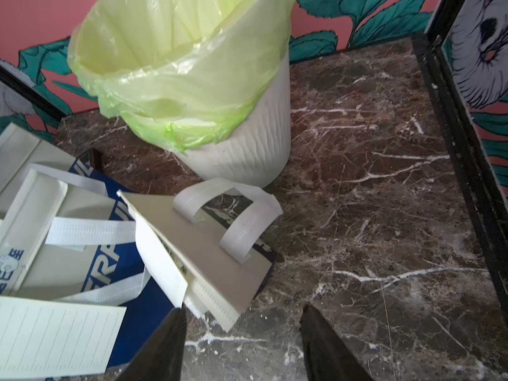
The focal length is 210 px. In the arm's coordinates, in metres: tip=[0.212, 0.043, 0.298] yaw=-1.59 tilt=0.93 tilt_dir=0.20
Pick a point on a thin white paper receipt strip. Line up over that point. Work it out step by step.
Thin white paper receipt strip: pixel (2, 337)
Where the gripper would land: (290, 307)
Gap right in the picture ≈ -0.250 m
Gap up in the picture ≈ -0.026 m
Picture right, in the arm's axes = (cos(yaw), sin(yaw)) = (cos(-1.59), sin(-1.59)) = (-0.019, -1.000)
Picture up, in the arm's axes = (-sin(yaw), cos(yaw)) = (1.000, -0.019)
Move = gap right * picture right + gap up * picture up = -0.250 * (-0.019, -1.000) + (-0.026) * (1.000, -0.019) = (-0.021, 0.250) m
Goal = tip + move = (0.212, 0.043) + (-0.021, 0.250) = (0.191, 0.293) m
Distance to move = sqrt((-0.021)^2 + 0.250^2) = 0.251 m
Lined up before moving (within 0.02 m)? 0.251 >= 0.02, so no
